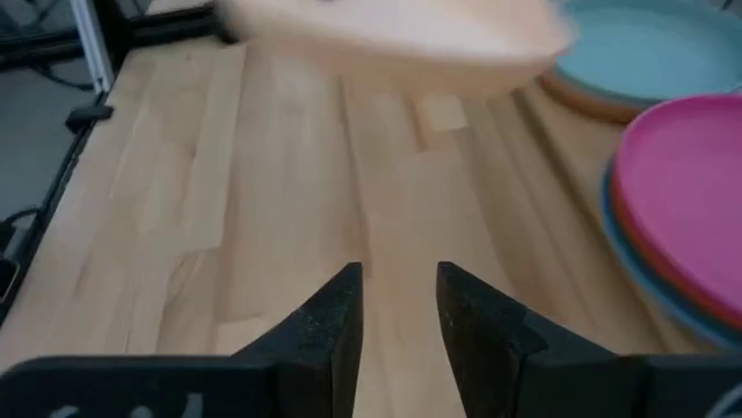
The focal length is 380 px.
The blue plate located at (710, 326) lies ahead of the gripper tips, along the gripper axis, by 7cm.
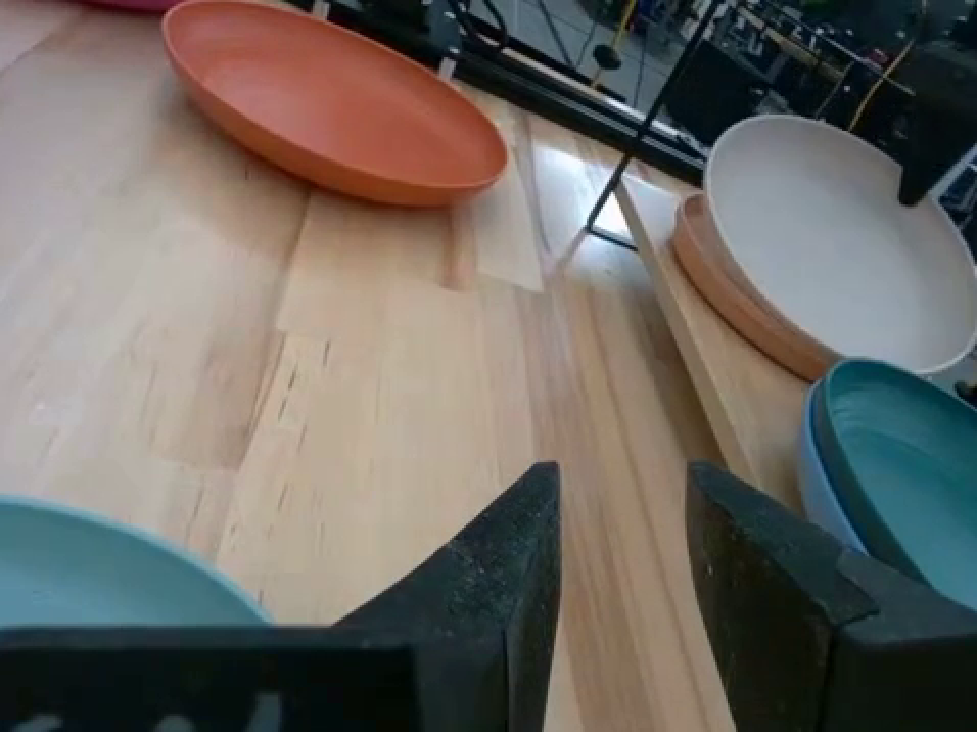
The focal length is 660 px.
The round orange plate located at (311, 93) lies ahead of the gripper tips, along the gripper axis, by 34cm.
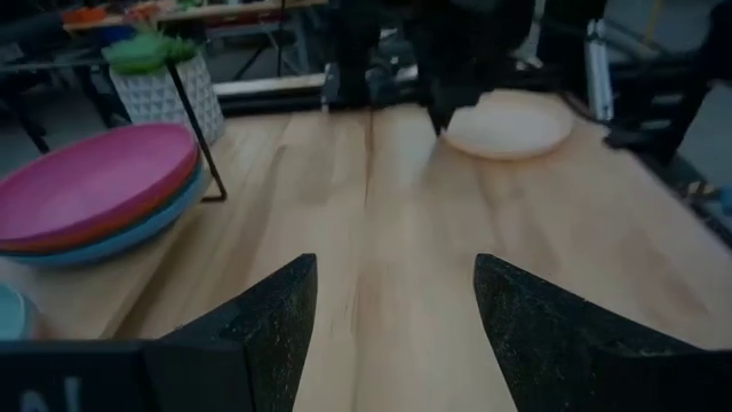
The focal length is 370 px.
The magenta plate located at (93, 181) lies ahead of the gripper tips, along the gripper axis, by 28cm.
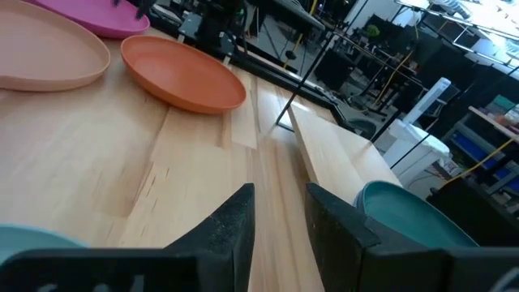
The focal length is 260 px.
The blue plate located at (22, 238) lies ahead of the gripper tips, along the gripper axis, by 3cm.
